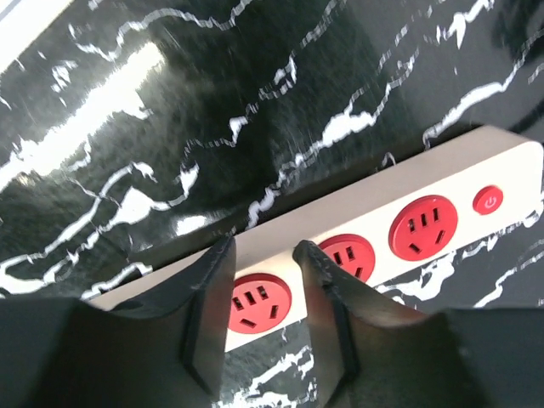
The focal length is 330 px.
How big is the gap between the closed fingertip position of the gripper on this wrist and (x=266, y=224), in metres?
0.026

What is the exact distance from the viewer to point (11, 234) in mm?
153

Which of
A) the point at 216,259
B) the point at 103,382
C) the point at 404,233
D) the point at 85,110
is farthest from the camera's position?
the point at 404,233

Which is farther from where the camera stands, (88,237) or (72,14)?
(88,237)

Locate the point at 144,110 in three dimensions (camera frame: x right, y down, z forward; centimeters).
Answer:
(-5.6, -4.2, 14.4)

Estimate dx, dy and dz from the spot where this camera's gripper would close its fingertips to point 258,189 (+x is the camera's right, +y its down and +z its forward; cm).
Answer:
(-0.5, -2.8, 2.0)

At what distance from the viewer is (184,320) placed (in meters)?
0.068

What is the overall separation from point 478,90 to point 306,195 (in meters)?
0.105

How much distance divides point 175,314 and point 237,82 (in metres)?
0.111

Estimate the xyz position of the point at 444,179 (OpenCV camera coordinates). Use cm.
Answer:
(8.0, -1.3, 15.3)

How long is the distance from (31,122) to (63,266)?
0.071m

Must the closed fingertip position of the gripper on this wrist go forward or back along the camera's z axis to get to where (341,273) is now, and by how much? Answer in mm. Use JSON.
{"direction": "back", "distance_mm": 45}

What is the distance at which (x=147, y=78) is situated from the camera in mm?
139

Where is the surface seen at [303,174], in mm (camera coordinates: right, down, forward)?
(15, -17, 170)

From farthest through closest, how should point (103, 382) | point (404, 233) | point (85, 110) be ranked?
point (404, 233) > point (85, 110) > point (103, 382)

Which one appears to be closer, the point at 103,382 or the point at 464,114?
the point at 103,382

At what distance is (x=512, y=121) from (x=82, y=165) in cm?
22.4

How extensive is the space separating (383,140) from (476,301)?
0.494 feet

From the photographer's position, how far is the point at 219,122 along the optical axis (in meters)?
0.152

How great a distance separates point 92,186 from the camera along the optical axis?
0.498 ft

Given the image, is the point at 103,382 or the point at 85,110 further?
the point at 85,110

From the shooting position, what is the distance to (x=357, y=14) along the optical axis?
0.476 feet

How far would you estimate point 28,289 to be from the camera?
166 mm

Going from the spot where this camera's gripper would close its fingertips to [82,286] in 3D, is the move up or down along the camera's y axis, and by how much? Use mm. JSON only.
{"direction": "down", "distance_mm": 22}

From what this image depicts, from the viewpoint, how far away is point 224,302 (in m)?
0.117

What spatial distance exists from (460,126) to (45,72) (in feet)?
0.648

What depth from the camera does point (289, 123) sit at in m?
0.158
